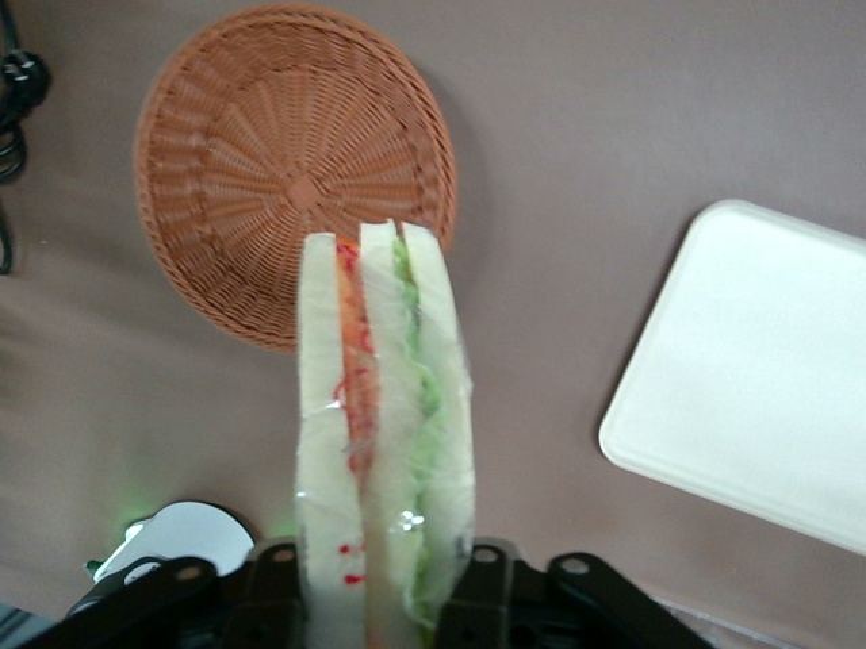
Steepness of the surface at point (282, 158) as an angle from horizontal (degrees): 3
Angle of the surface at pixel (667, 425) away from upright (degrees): 89
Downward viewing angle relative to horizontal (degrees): 74
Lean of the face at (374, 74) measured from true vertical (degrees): 29
